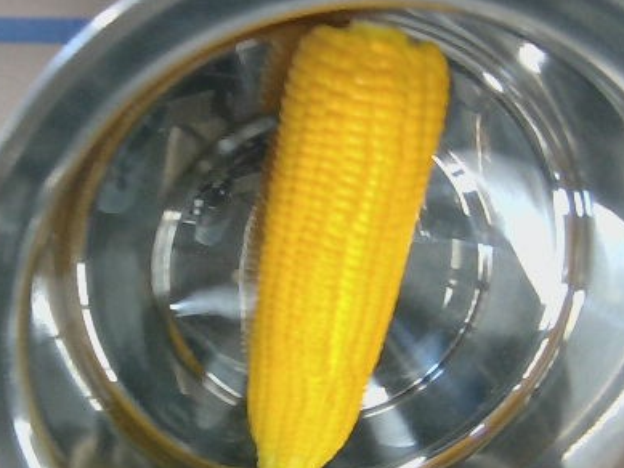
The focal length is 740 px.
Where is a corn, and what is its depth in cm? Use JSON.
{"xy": [364, 104], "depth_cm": 22.0}
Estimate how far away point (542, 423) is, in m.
0.285
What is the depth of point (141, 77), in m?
0.183
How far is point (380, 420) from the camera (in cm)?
31.2
